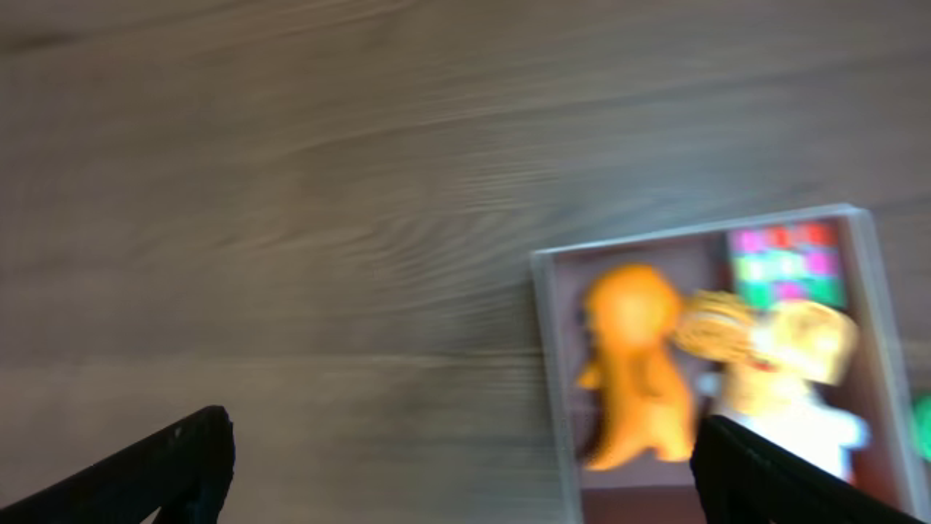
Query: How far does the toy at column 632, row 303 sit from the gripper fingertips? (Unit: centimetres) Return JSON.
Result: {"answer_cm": 26.2}
